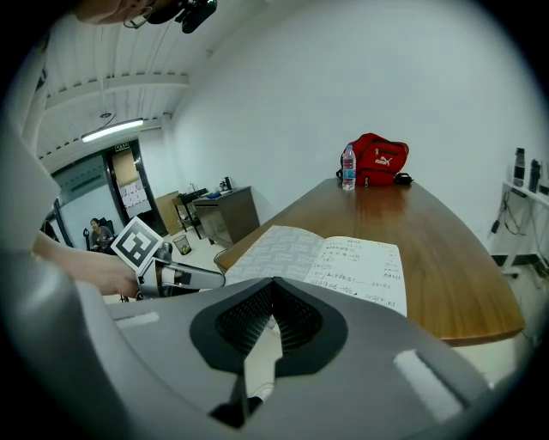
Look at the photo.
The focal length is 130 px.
How far is the spot at pixel (228, 230) from where the picture was taken? Give it in m. -> 1.37 metres
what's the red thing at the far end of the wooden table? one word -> Bag
does the camera sit more than 0.47 metres from the notebook at (334, 259)
(yes/no) -> no
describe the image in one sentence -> A wide-angle gripper view of a room with a long wooden table holding an open notebook with handwriting, a plastic bottle and a red Puma bag, with a person sitting in the background.
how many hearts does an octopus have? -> Three hearts
Check: the spot at pixel (194, 223) nearer than 1 metre to camera? (yes/no) -> no
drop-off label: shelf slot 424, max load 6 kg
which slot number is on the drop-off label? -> The drop-off label says slot 424.
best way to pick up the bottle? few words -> Gently around the middle, keeping it upright
How much further away from here is the spot at pixel (163, 206) than the spot at pixel (182, 204)? Give it in m. -> 0.49 metres
